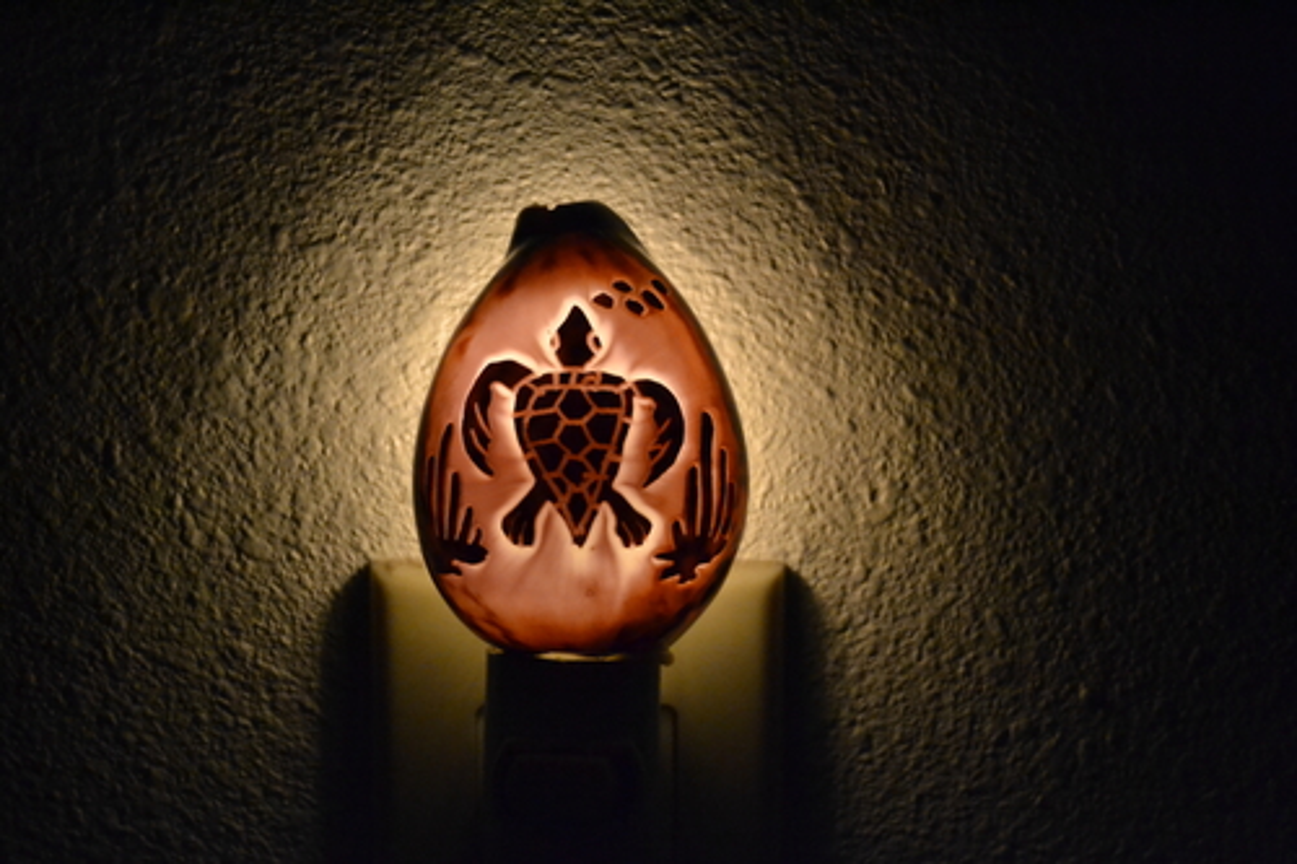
Pixel <188, 229> sits 28.5 centimetres from the camera.
The camera's distance to the glowing lamp comes out to 23.4 centimetres.
Seen from the camera, pixel <1010, 403> lies at a depth of 27.8 centimetres.
The camera sees pixel <1168, 691> at a depth of 27.7 centimetres.
